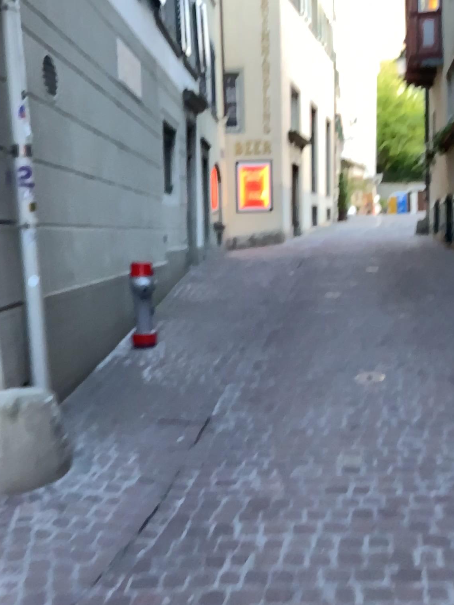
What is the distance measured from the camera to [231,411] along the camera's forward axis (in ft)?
13.1

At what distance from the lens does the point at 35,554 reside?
8.44 ft

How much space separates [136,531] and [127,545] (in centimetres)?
11

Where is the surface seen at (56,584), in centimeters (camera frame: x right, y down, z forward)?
(-64, 106, 238)

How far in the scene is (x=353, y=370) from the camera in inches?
181

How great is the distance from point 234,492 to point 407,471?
2.74 ft

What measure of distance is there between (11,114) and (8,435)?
1693mm

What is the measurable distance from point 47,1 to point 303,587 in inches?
156

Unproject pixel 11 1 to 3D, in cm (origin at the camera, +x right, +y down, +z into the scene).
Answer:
(-116, -162, 341)

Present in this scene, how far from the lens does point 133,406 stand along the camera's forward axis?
13.8 feet

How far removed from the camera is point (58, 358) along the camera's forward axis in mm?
4257

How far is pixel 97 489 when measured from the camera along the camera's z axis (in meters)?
3.08

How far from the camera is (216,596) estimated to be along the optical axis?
2.20 metres

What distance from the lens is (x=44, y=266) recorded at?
3.86m

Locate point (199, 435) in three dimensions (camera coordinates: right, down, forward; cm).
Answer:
(-16, 77, 368)

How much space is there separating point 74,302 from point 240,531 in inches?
95.2

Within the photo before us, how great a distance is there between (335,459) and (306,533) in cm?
73

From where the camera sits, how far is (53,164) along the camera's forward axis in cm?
428
